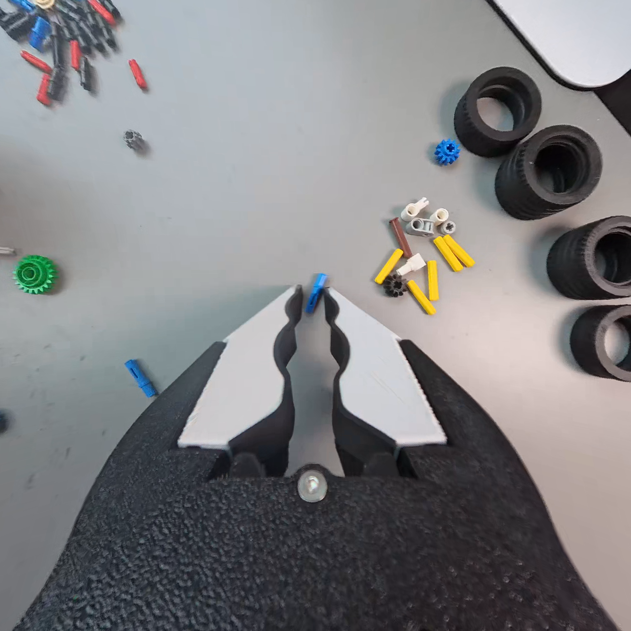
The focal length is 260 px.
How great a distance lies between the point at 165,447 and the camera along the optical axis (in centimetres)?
6.2

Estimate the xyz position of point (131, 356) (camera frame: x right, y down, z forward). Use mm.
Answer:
(-107, 24, 154)

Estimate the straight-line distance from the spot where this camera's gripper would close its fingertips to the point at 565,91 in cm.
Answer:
19.5

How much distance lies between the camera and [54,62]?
0.493 feet

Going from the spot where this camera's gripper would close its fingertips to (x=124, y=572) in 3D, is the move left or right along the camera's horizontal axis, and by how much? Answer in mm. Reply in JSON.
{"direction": "left", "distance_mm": 30}

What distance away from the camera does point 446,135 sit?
0.159 m

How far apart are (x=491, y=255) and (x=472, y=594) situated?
0.164m

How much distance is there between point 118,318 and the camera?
0.154 m

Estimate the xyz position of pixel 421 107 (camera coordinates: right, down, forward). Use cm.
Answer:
(6.4, -12.5, 15.9)

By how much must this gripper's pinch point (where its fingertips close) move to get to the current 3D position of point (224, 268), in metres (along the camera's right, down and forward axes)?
(-0.054, -0.014, 0.003)

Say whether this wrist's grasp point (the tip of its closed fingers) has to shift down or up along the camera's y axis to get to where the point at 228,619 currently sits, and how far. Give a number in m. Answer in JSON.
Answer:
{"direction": "down", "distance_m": 0.057}

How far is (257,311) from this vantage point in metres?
0.156

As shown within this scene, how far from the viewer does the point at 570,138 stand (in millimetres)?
139

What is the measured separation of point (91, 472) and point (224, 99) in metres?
0.230

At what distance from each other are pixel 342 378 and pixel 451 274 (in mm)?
115

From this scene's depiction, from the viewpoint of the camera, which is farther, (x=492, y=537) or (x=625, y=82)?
(x=625, y=82)

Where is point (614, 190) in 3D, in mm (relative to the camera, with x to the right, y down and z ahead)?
(181, -76, 161)

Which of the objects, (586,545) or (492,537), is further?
(586,545)

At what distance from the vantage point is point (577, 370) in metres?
0.158

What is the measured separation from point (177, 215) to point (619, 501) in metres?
0.311

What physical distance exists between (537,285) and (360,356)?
141 millimetres

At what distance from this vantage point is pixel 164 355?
0.154 meters

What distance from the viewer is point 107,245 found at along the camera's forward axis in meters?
0.154

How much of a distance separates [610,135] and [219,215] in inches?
9.52

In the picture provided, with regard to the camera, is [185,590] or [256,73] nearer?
[185,590]
